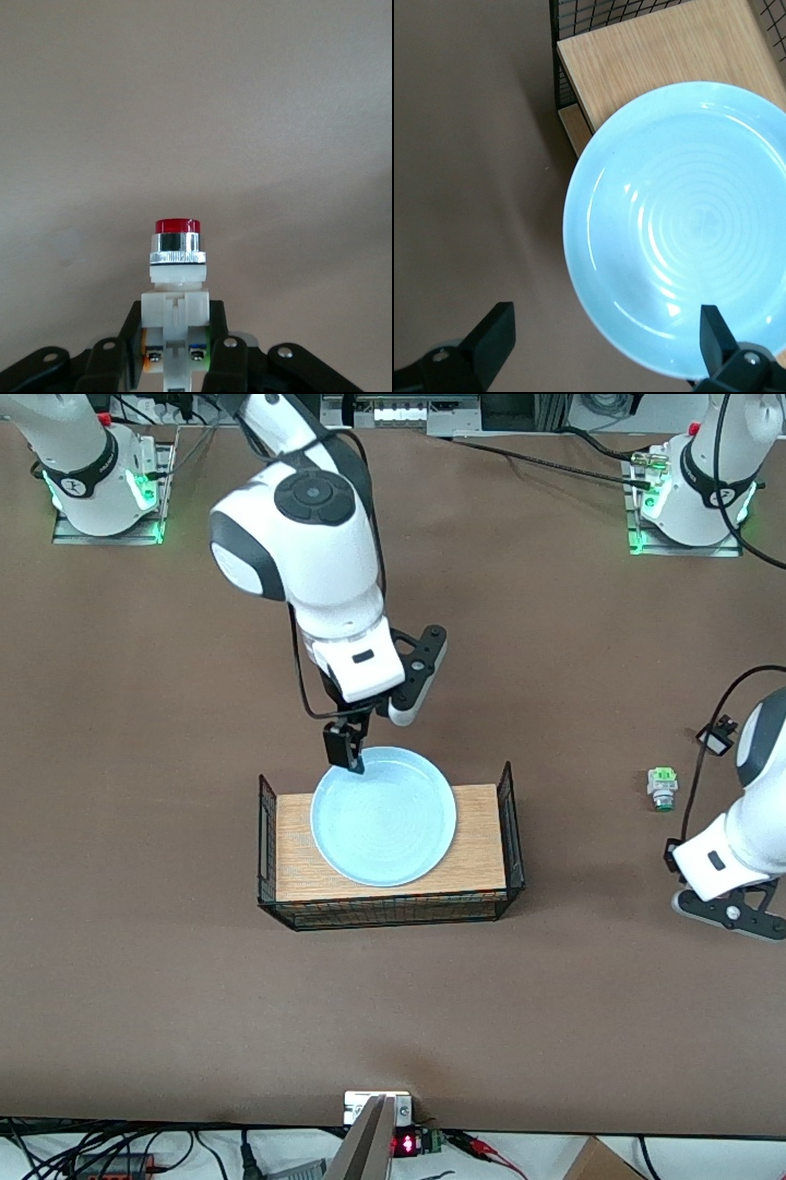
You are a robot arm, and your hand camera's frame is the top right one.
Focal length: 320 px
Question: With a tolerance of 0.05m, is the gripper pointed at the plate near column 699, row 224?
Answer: No.

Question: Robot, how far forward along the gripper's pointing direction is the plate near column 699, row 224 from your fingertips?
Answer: Approximately 2.1in.

